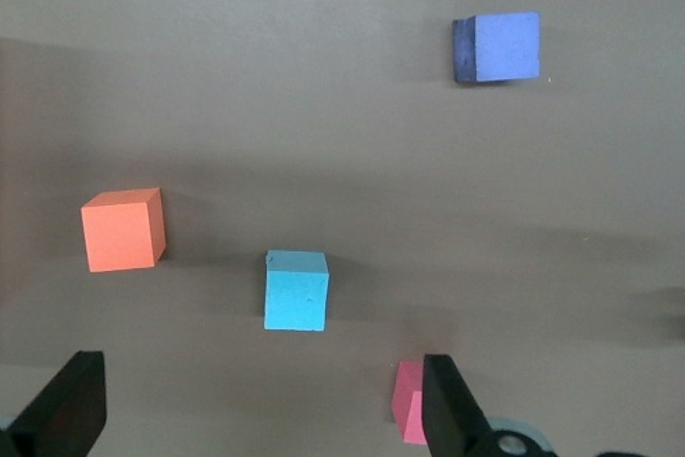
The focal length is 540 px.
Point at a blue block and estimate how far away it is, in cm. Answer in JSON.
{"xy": [298, 275], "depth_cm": 50.6}
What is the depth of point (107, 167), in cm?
53.8
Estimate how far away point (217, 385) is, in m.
0.586
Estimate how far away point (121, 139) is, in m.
0.534
